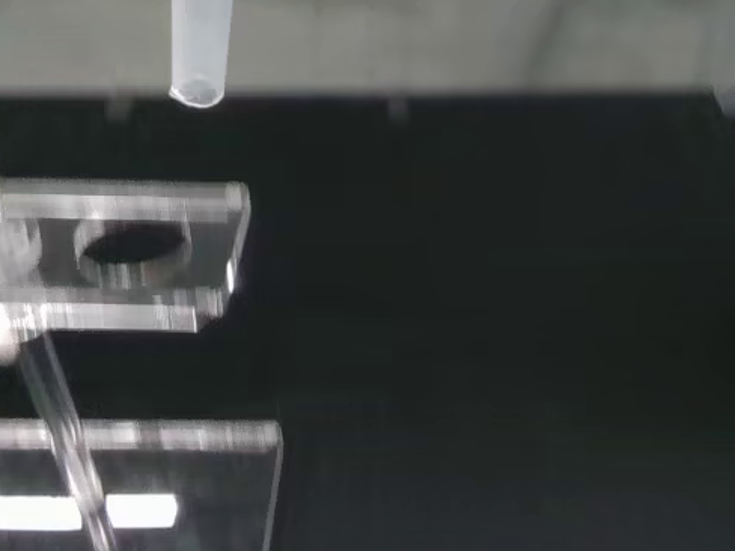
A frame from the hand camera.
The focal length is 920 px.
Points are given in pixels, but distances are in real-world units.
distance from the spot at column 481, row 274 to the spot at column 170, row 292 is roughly 11.3 inches
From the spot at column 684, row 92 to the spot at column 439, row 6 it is 8.9 inches.
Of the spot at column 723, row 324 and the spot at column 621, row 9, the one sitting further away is the spot at column 621, row 9.
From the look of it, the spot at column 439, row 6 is 31.9 inches from the camera.
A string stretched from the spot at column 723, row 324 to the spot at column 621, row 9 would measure 13.8 inches.
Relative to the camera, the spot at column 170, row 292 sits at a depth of 15.4 inches.
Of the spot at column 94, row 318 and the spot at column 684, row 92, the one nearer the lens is the spot at column 94, row 318.
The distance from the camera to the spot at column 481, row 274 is 24.7 inches.
